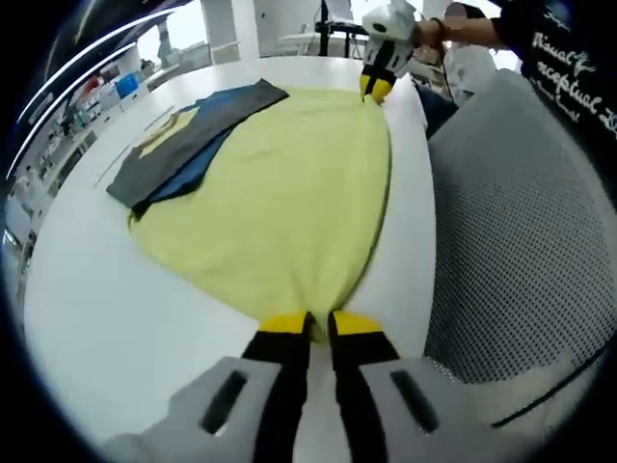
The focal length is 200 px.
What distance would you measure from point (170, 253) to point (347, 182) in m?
0.18

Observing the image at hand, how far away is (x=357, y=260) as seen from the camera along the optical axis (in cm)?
14.3

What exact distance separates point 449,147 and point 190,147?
0.34 meters

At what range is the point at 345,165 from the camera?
0.20 metres

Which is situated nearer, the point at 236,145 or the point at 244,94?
the point at 236,145

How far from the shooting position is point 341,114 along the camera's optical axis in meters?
0.26

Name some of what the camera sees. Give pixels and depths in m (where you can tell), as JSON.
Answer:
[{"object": "yellow garment", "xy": [289, 203], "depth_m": 0.174}, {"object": "white table", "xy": [87, 299]}]

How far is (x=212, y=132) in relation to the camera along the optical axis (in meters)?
0.24

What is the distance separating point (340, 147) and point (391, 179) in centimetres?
7.0

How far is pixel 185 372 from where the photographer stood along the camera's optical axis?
3.80 inches

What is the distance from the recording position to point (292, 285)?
0.14 m

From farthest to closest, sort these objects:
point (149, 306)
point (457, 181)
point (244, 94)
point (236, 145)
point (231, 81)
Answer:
point (231, 81) > point (244, 94) > point (236, 145) > point (457, 181) > point (149, 306)

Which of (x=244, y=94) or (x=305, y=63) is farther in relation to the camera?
(x=305, y=63)

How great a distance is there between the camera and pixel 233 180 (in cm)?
19.1

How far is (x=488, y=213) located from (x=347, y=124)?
0.20 m

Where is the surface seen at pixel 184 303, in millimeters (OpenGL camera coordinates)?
(-103, -58, -126)

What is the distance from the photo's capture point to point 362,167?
0.20m

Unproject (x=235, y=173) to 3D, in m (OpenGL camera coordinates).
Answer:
(-0.086, 0.058, -0.197)
